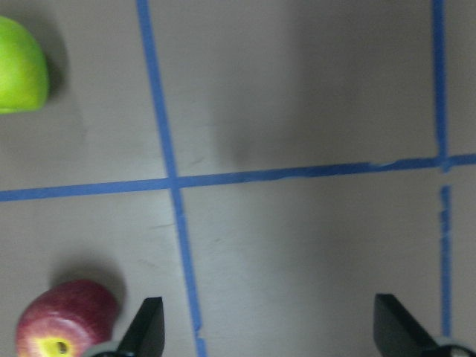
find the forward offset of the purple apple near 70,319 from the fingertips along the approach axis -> 122 millimetres
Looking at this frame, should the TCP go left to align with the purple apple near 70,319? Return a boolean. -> True
